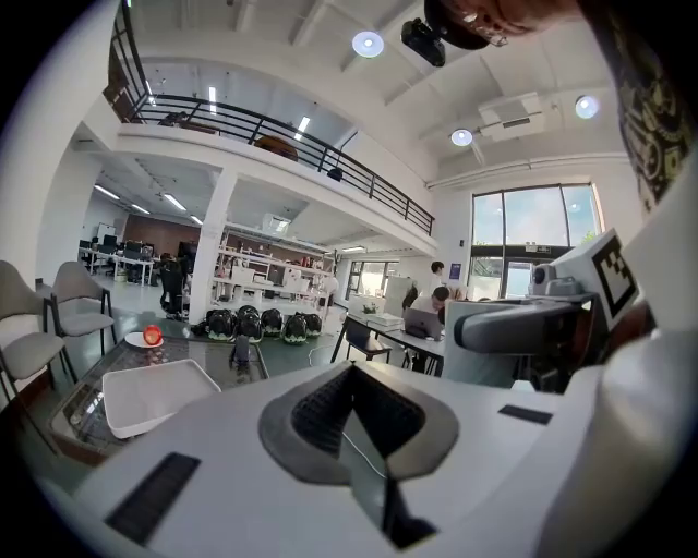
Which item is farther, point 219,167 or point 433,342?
point 219,167

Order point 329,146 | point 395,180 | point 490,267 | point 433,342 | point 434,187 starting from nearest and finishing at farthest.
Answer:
1. point 433,342
2. point 329,146
3. point 490,267
4. point 395,180
5. point 434,187

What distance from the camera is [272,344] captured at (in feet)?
6.775

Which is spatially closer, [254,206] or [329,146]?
[329,146]

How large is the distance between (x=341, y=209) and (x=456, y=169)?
14.036 feet

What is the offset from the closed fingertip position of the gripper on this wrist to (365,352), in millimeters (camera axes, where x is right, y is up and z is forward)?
(156, -663, 1434)

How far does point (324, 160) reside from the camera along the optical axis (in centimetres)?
272.9

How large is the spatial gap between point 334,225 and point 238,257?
2.596 meters

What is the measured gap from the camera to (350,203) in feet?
9.763

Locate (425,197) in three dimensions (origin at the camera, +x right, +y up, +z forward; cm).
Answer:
(251.3, 270.9, 480.6)

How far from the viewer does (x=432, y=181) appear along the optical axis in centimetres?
463.6

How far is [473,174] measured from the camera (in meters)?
3.396

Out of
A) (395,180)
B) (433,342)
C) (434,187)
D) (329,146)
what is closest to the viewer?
(433,342)

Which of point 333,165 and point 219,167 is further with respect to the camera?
point 333,165

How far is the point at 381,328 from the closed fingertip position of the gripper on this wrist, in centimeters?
118.3

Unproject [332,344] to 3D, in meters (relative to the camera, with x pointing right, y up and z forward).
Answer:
(-0.280, -1.064, 2.589)

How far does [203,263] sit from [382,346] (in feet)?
8.348

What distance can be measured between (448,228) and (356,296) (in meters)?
4.406

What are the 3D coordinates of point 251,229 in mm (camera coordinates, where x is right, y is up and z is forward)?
(-1483, 772, 2235)

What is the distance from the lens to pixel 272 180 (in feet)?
7.248

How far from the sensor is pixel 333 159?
113.53 inches

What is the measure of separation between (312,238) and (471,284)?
5266 millimetres

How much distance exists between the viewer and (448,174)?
430.1 centimetres

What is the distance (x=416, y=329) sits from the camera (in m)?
1.239

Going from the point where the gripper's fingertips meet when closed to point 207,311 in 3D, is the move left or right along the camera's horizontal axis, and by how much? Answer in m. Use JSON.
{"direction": "left", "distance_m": 2.045}

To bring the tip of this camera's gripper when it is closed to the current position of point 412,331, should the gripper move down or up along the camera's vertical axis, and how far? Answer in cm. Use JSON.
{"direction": "down", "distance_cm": 36.7}

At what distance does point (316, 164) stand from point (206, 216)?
2.312 metres
